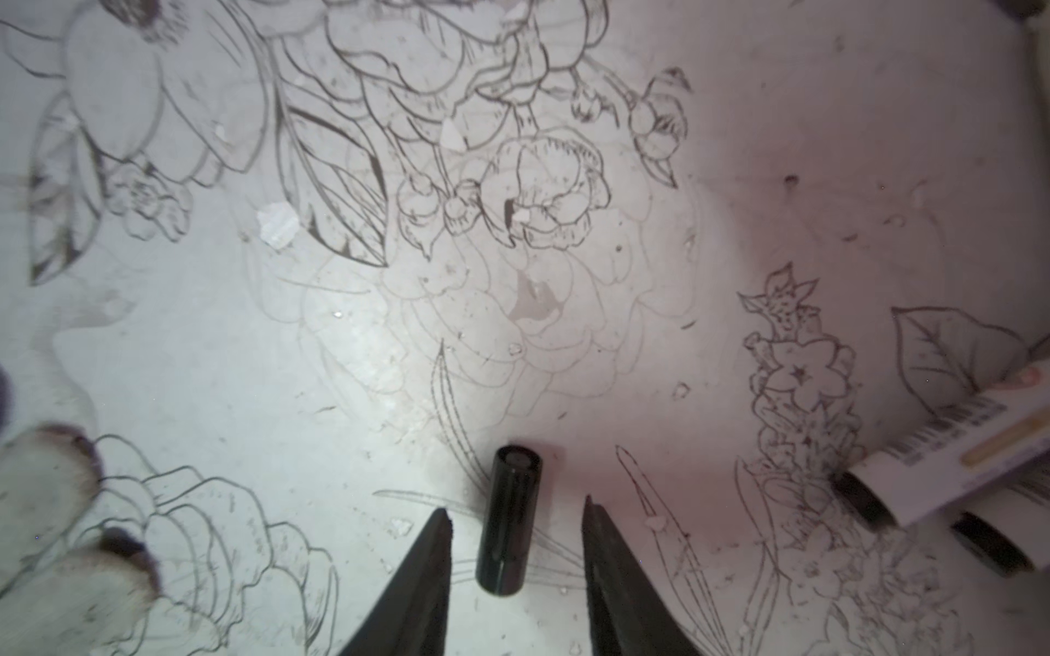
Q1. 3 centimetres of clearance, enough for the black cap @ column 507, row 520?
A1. yes

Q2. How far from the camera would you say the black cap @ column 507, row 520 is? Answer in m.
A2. 0.097 metres

